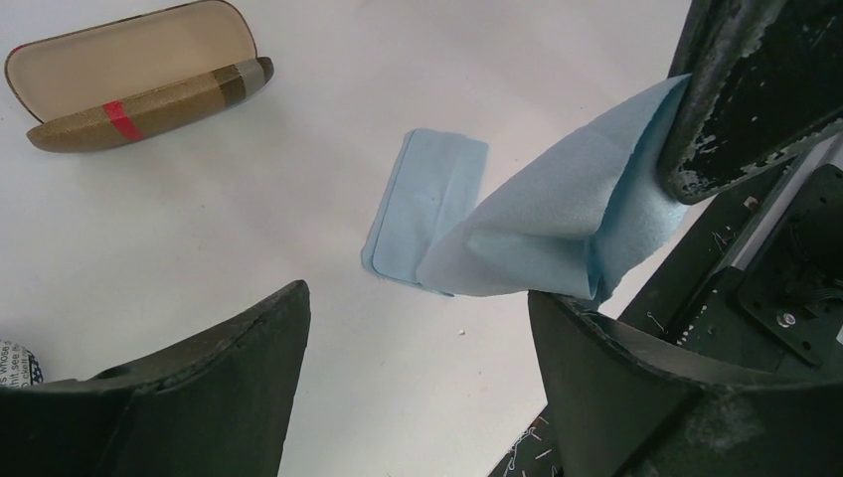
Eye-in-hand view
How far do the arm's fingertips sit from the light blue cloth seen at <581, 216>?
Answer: 0.066 meters.
